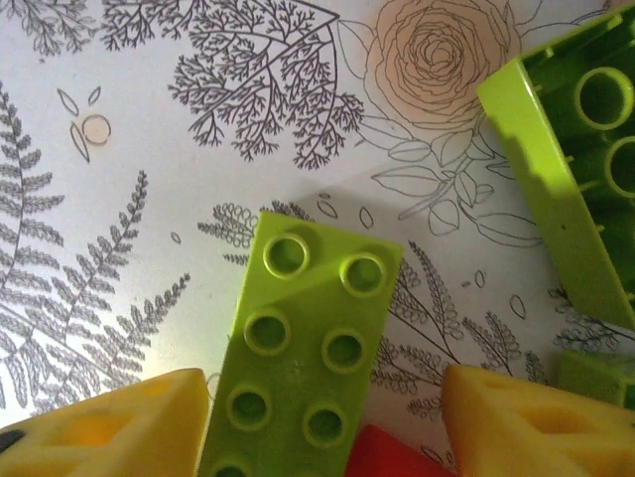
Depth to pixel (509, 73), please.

0.08 metres.

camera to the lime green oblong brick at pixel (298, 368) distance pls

0.08 metres.

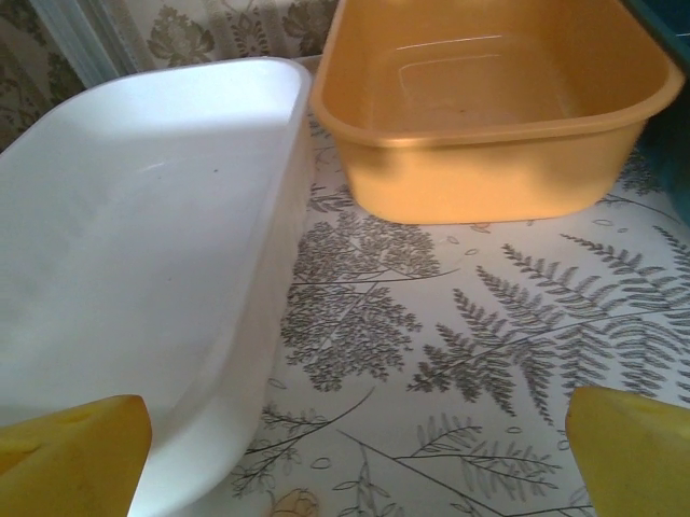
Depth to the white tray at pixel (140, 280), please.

0.23 metres.

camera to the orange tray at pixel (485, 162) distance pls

0.18 metres.

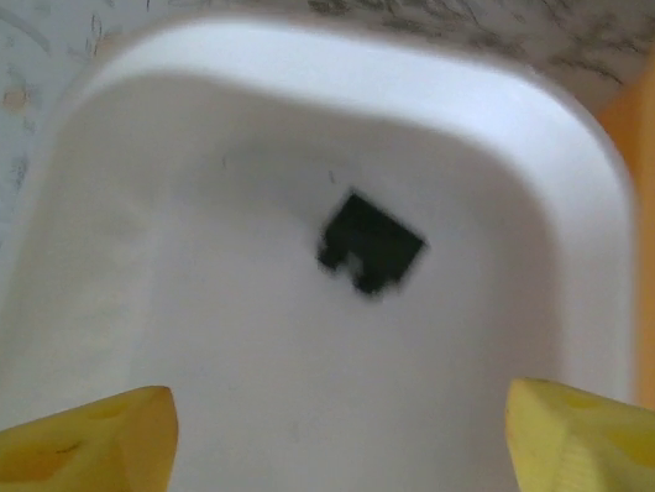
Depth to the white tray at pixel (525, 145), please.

0.15 metres.

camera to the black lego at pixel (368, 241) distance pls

0.15 metres.

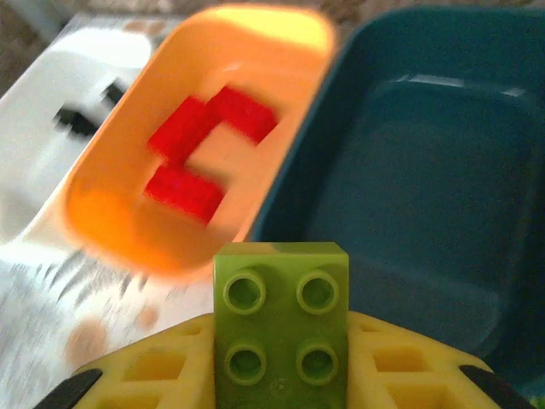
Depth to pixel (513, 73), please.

0.24 metres.

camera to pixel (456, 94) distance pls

0.27 metres.

